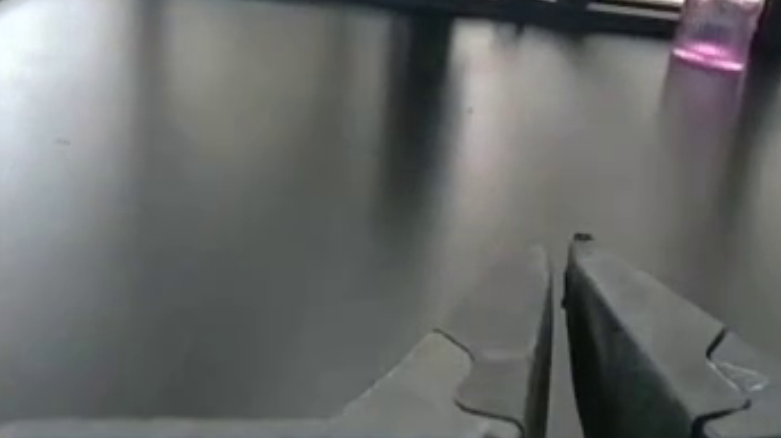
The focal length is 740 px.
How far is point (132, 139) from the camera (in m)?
0.432
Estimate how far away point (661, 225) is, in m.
0.424
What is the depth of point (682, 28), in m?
0.711
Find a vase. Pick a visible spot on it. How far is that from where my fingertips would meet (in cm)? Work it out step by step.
Where the fingertips would meet: at (562, 269), depth ≈ 11.0 cm
Vase: at (718, 10), depth ≈ 68.5 cm
Ahead = object depth − fingertip depth = 68.5 − 11.0 = 57.5 cm
Right of the fingertips ≈ 19.9 cm
Down from the fingertips ≈ -14.1 cm
Distance = √(ahead² + right² + down²) = √(57.5² + 19.9² + (-14.1)²) = 62.5 cm
